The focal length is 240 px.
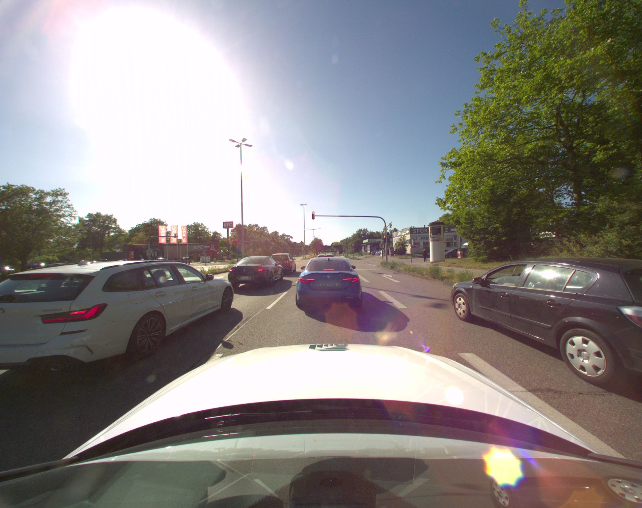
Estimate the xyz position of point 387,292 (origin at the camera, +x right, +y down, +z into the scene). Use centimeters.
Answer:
(238, 151, 923)

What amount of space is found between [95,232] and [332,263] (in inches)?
3861

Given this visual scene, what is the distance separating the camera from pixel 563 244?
11509 millimetres

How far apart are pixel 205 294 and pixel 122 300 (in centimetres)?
200

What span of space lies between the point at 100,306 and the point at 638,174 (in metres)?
17.3

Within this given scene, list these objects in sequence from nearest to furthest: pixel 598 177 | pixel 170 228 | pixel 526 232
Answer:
pixel 598 177 < pixel 526 232 < pixel 170 228

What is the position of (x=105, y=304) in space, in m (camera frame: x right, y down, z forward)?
(-2.85, 0.66, 3.11)

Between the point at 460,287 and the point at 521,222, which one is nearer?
the point at 460,287

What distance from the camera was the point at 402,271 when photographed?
18075 mm

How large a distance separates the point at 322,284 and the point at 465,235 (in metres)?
15.5

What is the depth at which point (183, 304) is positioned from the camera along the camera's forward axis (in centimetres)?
448

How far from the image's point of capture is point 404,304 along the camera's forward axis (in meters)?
7.03

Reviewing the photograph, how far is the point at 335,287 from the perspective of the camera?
20.5ft

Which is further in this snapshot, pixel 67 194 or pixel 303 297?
pixel 67 194

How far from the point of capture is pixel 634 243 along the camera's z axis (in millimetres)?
9247

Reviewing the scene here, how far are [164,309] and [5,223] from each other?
28029 millimetres

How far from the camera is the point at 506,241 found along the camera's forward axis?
602 inches

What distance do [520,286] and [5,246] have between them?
33.5 m

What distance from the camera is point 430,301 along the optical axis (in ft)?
24.5

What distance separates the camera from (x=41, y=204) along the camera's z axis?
21382mm

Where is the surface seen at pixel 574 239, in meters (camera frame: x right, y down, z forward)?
(11.12, -0.56, 10.75)

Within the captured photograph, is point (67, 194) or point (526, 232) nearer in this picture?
point (526, 232)

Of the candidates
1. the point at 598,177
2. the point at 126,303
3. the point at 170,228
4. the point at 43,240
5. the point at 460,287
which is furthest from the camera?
the point at 170,228
